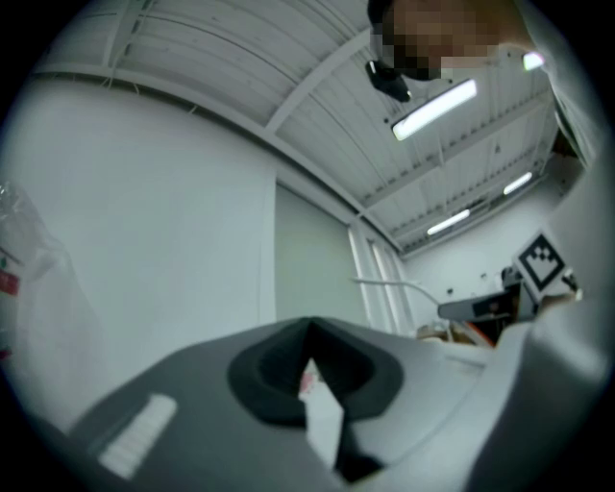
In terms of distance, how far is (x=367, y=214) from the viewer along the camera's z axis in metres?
2.390

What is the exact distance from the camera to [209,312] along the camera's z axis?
0.476 metres

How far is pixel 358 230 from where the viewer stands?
2253mm

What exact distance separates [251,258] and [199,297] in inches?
12.41

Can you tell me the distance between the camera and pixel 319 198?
1.775 meters

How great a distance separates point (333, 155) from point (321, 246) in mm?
1125

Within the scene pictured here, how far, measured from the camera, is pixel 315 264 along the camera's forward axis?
4.394 ft

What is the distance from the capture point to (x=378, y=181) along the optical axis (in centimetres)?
199.0

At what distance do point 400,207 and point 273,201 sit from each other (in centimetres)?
268.9

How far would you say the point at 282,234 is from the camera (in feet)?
3.899

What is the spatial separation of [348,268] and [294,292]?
0.969m

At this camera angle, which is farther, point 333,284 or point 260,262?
point 333,284

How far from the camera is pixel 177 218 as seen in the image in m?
0.514

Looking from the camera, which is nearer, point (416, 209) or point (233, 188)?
point (233, 188)

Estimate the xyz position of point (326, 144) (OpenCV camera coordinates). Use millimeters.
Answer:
(201, -1154, 1448)

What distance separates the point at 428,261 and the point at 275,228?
514.5cm

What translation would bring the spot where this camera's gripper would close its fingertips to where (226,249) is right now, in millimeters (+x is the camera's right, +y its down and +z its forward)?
(-403, -36, 532)

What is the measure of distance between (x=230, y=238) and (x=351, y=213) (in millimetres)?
1909

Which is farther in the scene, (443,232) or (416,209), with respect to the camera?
(443,232)

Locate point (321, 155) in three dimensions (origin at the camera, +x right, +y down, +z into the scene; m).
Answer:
(0.154, -1.085, 1.565)

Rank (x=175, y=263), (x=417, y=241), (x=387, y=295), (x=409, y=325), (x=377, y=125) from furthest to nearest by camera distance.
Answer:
1. (x=417, y=241)
2. (x=409, y=325)
3. (x=387, y=295)
4. (x=377, y=125)
5. (x=175, y=263)

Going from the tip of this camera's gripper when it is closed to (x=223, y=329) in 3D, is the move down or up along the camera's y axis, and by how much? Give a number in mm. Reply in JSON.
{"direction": "down", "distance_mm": 281}

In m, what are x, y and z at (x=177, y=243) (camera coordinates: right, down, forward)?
(-0.548, -0.009, 0.483)

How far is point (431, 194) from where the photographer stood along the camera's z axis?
2318 mm

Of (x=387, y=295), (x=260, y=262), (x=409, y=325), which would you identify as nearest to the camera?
(x=260, y=262)

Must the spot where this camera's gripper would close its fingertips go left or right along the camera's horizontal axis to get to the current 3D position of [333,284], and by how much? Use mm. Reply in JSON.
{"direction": "right", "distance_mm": 247}

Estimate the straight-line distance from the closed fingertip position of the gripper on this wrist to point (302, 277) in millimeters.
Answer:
1058
